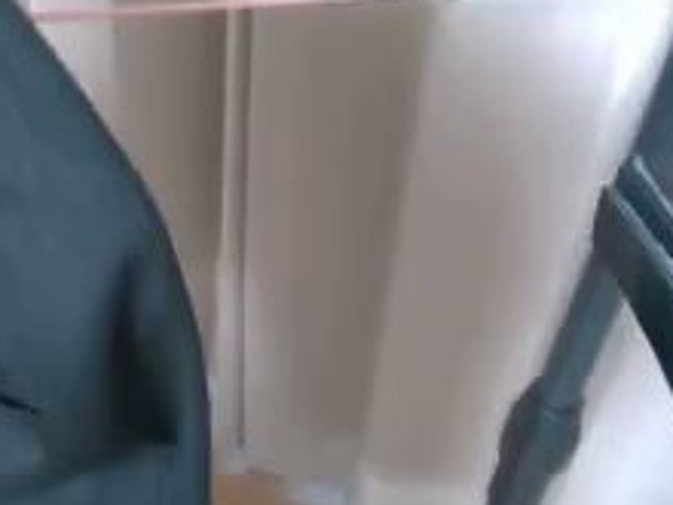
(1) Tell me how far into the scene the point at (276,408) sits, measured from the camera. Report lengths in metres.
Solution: roughly 1.295 m
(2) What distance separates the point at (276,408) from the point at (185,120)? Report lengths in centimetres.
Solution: roughly 43.5 cm
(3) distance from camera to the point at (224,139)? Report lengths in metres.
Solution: roughly 1.014 m
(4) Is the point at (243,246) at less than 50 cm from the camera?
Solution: nope
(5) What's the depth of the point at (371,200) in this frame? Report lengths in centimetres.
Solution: roughly 99.2 cm
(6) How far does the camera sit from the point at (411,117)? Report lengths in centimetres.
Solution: roughly 86.4 cm
